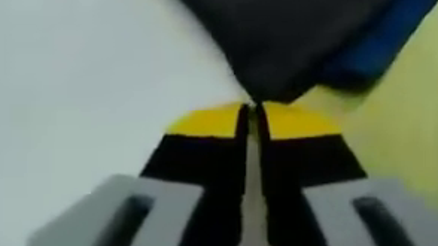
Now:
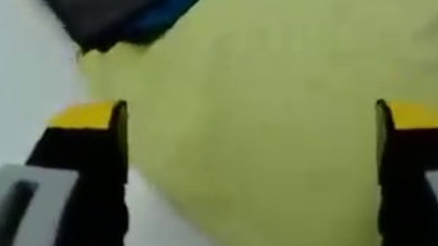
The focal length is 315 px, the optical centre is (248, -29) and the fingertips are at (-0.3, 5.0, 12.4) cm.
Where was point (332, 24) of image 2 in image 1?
out of view
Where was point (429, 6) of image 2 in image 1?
out of view
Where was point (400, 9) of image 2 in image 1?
out of view
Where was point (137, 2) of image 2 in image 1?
[351, 19]
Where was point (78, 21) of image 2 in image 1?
[258, 32]
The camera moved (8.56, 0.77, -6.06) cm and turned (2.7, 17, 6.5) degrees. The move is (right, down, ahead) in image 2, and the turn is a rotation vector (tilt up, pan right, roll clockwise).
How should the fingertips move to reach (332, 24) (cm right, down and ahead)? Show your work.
Same point in image 1: out of view, so can't triangulate
Estimated depth ≈ 22.6 cm
Right of the camera ≈ 6.3 cm
Down from the camera ≈ 4.0 cm
From the fingertips = (right, down, depth) − fingertips = (6.3, 4.0, 22.6) − (-0.3, 5.0, 12.4) = (6.6, -1.0, 10.2) cm
Between the fingers? no
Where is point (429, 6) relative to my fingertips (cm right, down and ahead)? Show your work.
Same point in image 1: out of view, so can't triangulate
Estimated depth ≈ 24.6 cm
Right of the camera ≈ 16.2 cm
Down from the camera ≈ 3.2 cm
From the fingertips = (right, down, depth) − fingertips = (16.2, 3.2, 24.6) − (-0.3, 5.0, 12.4) = (16.5, -1.8, 12.2) cm
Between the fingers? no
